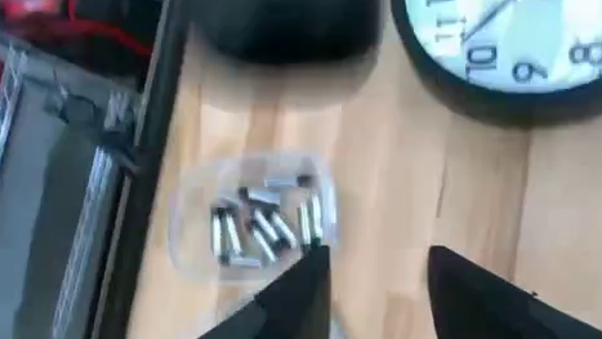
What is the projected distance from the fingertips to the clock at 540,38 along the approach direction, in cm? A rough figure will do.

around 20cm

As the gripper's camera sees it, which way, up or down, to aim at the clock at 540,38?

up

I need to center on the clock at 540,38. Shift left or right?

right

